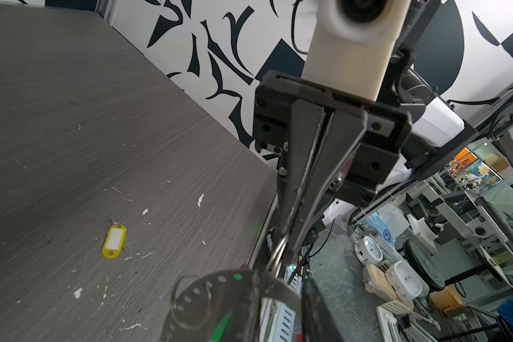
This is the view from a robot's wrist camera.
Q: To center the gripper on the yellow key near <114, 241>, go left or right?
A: That's left.
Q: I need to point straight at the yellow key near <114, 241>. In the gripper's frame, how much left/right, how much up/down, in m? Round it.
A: Shift 0.24 metres left and 0.16 metres down.
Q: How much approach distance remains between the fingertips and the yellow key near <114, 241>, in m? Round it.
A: Roughly 0.20 metres ahead of the tips.
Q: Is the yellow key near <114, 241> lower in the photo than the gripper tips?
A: No.
